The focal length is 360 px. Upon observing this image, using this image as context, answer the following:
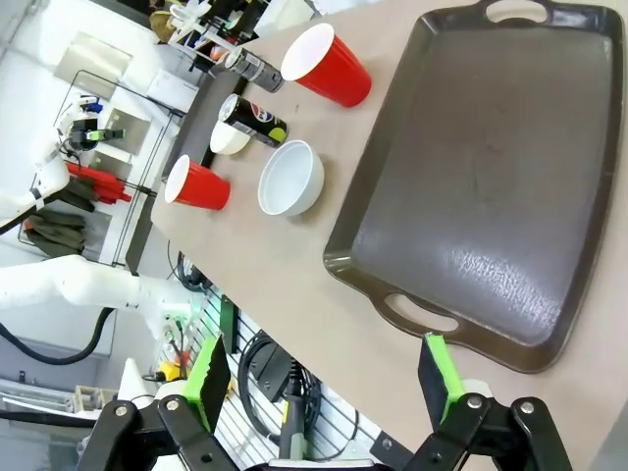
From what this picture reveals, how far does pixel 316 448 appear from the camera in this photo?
1.848ft

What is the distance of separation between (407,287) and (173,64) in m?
4.012

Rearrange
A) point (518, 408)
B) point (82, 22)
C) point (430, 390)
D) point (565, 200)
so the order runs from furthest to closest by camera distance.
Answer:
point (82, 22), point (565, 200), point (430, 390), point (518, 408)

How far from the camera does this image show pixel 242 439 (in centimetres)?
70.2

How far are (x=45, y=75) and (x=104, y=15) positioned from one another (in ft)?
2.919

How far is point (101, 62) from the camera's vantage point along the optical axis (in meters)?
2.905

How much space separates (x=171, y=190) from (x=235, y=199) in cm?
13.0

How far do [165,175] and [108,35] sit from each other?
3.269 metres

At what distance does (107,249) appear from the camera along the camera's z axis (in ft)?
12.260

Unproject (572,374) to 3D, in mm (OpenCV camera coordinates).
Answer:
(208, 107, 226)

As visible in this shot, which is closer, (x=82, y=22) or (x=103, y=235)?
(x=82, y=22)

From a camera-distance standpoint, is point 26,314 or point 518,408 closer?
point 518,408

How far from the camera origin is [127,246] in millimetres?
3881

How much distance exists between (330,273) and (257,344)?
1.246 ft

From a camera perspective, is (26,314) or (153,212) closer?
(153,212)

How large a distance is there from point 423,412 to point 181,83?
394.2cm

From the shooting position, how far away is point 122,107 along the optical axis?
3.248 m

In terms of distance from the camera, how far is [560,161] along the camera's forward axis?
0.892 ft

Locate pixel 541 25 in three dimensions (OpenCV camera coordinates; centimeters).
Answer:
(26.0, -25.6, 30.3)

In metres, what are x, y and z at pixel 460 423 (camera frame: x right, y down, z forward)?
(0.038, 0.049, 0.082)

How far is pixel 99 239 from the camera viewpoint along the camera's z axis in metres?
3.652

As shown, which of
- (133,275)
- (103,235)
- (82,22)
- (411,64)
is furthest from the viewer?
(103,235)

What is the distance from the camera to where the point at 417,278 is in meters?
0.357
